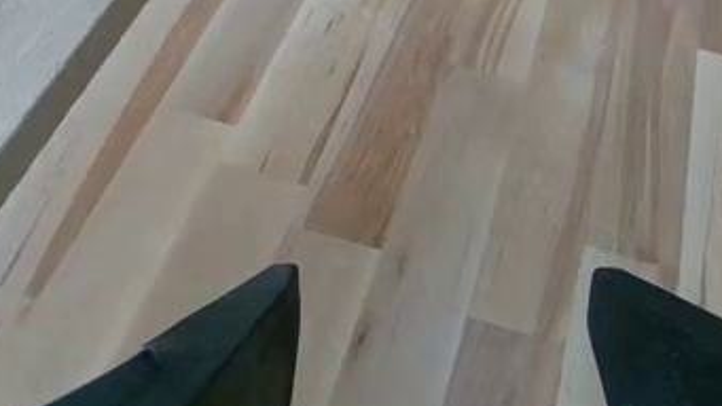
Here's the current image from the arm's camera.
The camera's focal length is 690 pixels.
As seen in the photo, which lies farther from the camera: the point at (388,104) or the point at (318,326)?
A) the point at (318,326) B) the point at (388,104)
B
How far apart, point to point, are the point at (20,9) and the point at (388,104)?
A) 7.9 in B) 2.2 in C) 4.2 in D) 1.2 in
A
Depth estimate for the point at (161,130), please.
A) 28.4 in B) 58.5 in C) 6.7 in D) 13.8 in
D
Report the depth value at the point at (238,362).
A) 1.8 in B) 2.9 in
B
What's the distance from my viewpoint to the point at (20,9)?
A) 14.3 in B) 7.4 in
B
